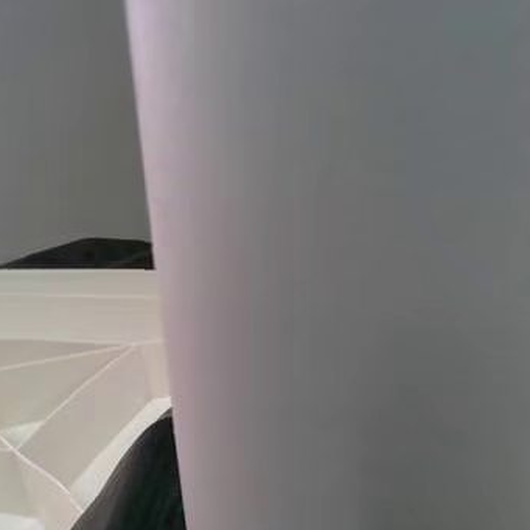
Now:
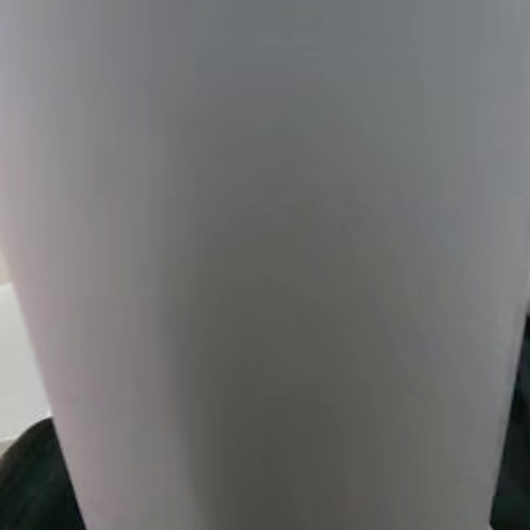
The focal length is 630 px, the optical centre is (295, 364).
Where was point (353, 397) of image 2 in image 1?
out of view
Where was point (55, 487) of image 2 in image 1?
on the gripper
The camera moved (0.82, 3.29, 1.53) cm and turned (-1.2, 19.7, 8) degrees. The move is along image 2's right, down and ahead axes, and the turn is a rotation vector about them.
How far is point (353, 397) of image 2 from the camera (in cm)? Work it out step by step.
Match in image 1: out of view, so can't triangulate
Depth by eye ≈ 5.2 cm
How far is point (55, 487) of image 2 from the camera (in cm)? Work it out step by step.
Match in image 1: it moves with the camera, so can't triangulate
Depth by eye ≈ 6.9 cm
